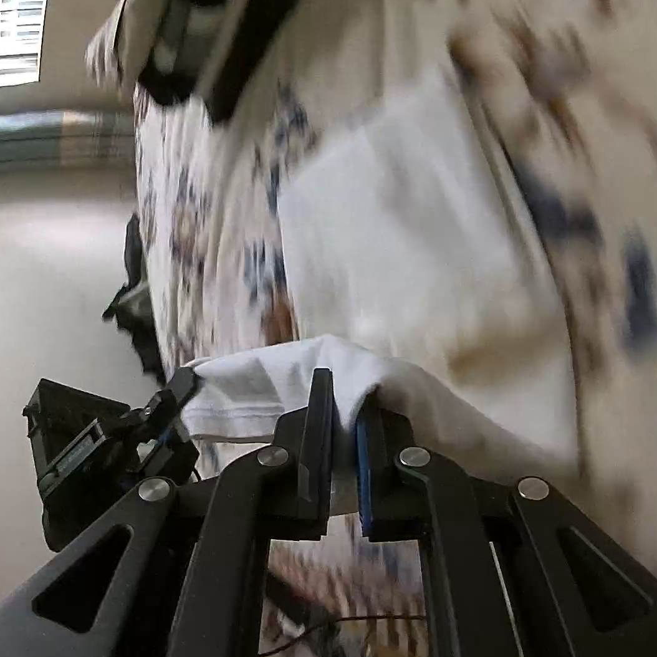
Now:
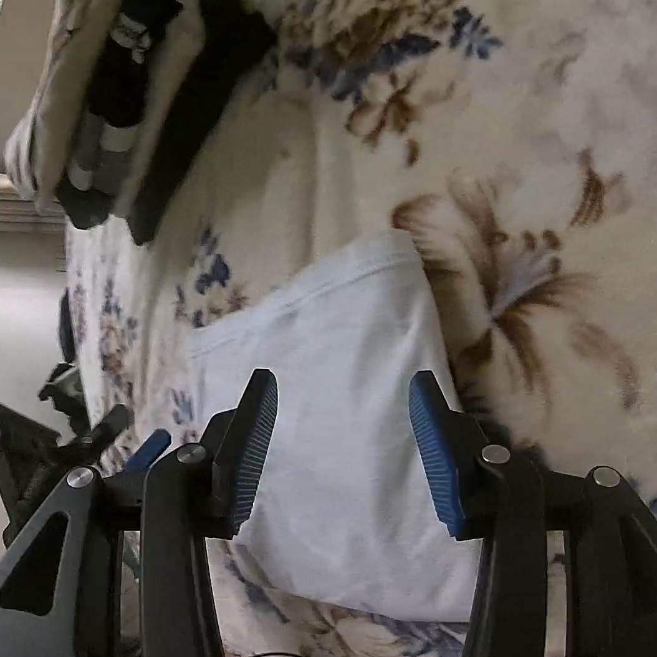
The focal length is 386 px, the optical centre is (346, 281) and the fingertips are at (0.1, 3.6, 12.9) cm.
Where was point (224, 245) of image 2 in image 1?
[302, 95]
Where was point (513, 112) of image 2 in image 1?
out of view
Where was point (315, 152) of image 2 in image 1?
[382, 10]
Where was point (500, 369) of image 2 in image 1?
[547, 142]
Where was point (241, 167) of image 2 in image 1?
[317, 33]
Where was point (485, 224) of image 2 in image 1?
[523, 37]
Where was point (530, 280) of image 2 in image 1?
[563, 68]
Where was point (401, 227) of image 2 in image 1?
[457, 50]
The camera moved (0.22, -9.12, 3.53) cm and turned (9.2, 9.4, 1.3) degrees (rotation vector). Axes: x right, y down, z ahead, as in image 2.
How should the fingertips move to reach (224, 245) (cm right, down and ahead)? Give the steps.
In image 1: (302, 95)
Lens distortion: too large to triangulate
Depth by eye ≈ 33.1 cm
Right of the camera ≈ -10.9 cm
Down from the camera ≈ -3.2 cm
From the fingertips = (right, down, depth) - fingertips = (-10.9, -3.2, 33.1) - (0.1, 3.6, 12.9) = (-11.0, -6.8, 20.2) cm
Between the fingers? no
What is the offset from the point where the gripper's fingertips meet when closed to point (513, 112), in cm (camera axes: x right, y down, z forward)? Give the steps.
In image 1: out of view, so can't triangulate
Depth by eye ≈ 16.8 cm
Right of the camera ≈ 8.4 cm
Down from the camera ≈ -8.5 cm
From the fingertips = (right, down, depth) - fingertips = (8.4, -8.5, 16.8) - (0.1, 3.6, 12.9) = (8.3, -12.1, 3.9) cm
Between the fingers? no
